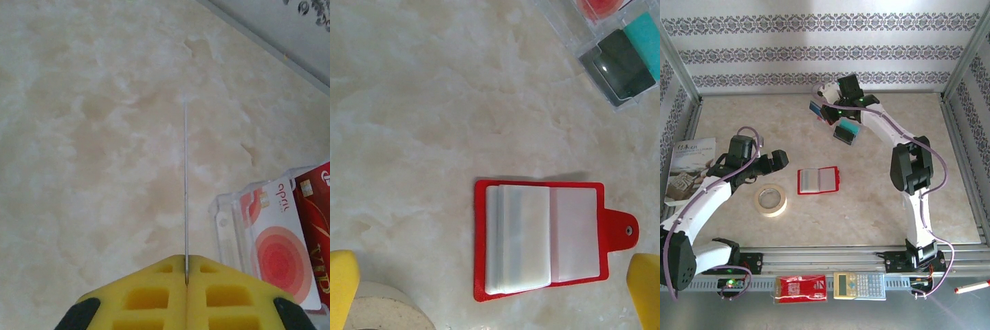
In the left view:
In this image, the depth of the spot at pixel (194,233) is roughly 246 mm.
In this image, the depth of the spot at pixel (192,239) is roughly 245 mm.
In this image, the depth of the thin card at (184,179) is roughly 268 mm.
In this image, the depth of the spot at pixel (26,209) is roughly 275 mm.
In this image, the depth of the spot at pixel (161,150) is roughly 284 mm.
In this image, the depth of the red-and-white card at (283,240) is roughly 182 mm.
